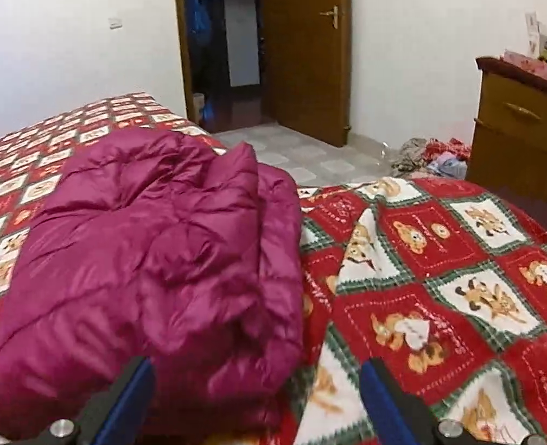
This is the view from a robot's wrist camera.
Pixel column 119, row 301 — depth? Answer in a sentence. Pixel column 119, row 301 sits 13.6 centimeters from the camera.
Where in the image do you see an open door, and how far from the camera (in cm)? column 308, row 24, 212.5 centimeters
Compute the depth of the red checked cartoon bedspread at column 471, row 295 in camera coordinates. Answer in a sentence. From where the picture was taken, the red checked cartoon bedspread at column 471, row 295 is about 23.4 centimeters away.
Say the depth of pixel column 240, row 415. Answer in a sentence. Pixel column 240, row 415 appears at a camera distance of 14.2 centimeters.
